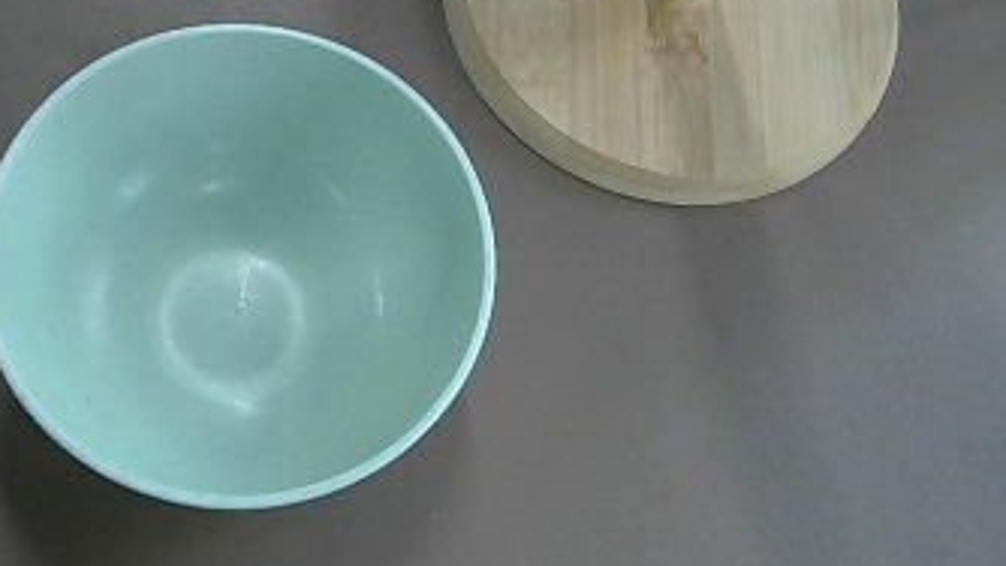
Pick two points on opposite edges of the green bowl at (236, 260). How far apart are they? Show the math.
Physical size: about 13.2 cm
Opposite edges: (7, 152), (462, 380)
Size in the image = sqrt((462 - 7)^2 + (380 - 152)^2) = 509 px
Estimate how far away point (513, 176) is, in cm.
43.5
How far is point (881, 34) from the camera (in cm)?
45.0
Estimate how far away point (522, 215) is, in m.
0.43
